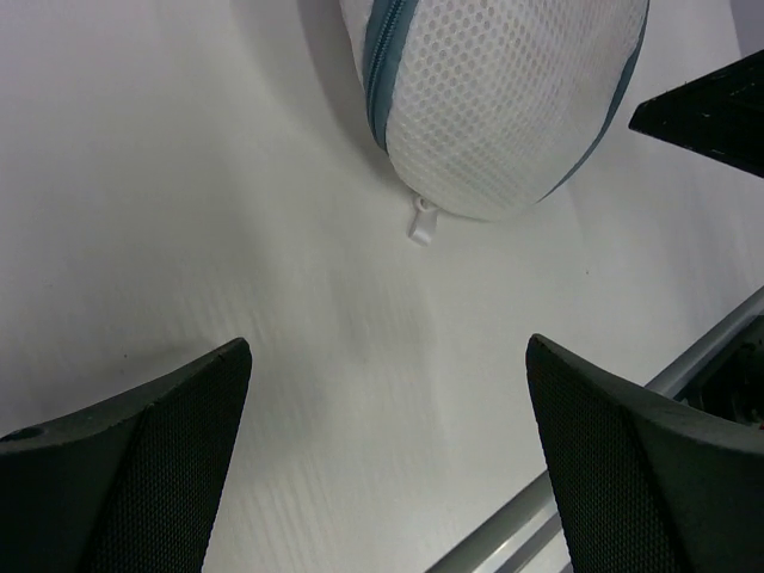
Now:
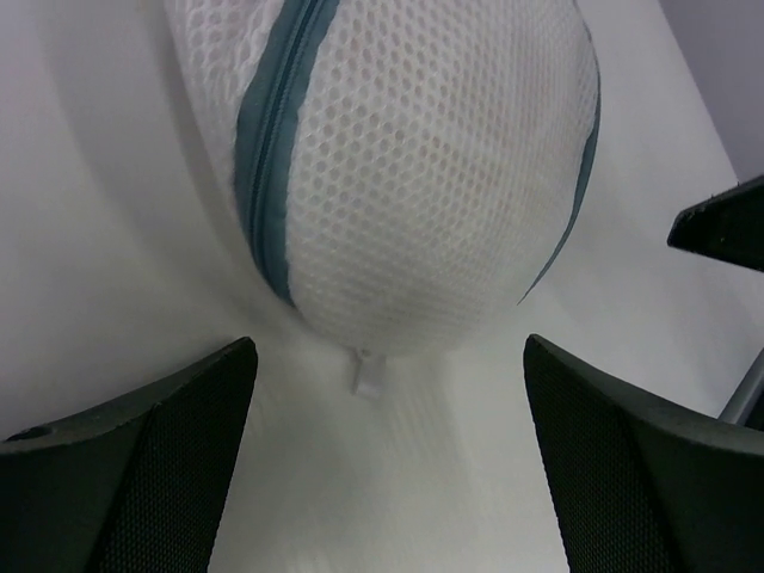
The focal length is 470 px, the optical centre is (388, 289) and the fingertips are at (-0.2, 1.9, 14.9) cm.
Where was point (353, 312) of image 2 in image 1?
[428, 156]
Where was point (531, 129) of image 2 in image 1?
[587, 30]
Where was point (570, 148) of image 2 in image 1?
[614, 58]
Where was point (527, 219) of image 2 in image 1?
[570, 109]
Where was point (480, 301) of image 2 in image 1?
[521, 174]
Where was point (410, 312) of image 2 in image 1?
[469, 169]
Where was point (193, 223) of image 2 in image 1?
[303, 65]
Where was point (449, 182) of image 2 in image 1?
[519, 58]
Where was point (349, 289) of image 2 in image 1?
[430, 134]
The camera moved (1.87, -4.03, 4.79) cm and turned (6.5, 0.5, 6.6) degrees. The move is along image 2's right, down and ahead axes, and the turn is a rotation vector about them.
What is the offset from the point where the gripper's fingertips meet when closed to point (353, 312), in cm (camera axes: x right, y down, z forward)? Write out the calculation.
Match in image 1: (428, 156)
Lens distortion: small
Without the rotation = (428, 156) rotated by (-6.5, -0.5, -6.6) degrees = (411, 209)
Parallax in y = 209 - 312 = -103 px
Pixels from centre = 209 - 289 = -80 px
Depth = (focal length * move down - pixels from centre * move ahead) / parallax = (470 * (-4.03) - (-80) * 4.79) / (-103) = (-1894.1 - (-383.2)) / (-103) = -1510.9 / (-103) = 14.7 cm
Right of the camera = (x - centre x) * depth / focal length = (353 - 388) * 14.7 / 470 = -1.1 cm
Down from the camera = (y - centre y) * depth / focal length = (312 - 289) * 14.7 / 470 = 0.7 cm
From the fingertips = (right, down, depth) - fingertips = (-1.1, 0.7, 14.7) - (-0.2, 1.9, 14.9) = (-0.9, -1.2, -0.2) cm
Is that point where the fingertips would close? maybe
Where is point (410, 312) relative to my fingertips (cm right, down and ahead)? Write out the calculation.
Match in image 1: (469, 169)
Lens distortion: small
Without the rotation = (469, 169) rotated by (-6.5, -0.5, -6.6) degrees = (452, 216)
Parallax in y = 216 - 312 = -96 px
Pixels from centre = 216 - 289 = -73 px
Depth = (focal length * move down - pixels from centre * move ahead) / parallax = (470 * (-4.03) - (-73) * 4.79) / (-96) = (-1894.1 - (-349.67)) / (-96) = -1544.43 / (-96) = 16.1 cm
Right of the camera = (x - centre x) * depth / focal length = (410 - 388) * 16.1 / 470 = 0.8 cm
Down from the camera = (y - centre y) * depth / focal length = (312 - 289) * 16.1 / 470 = 0.8 cm
From the fingertips = (right, down, depth) - fingertips = (0.8, 0.8, 16.1) - (-0.2, 1.9, 14.9) = (1.0, -1.1, 1.2) cm
Is that point where the fingertips would close? maybe
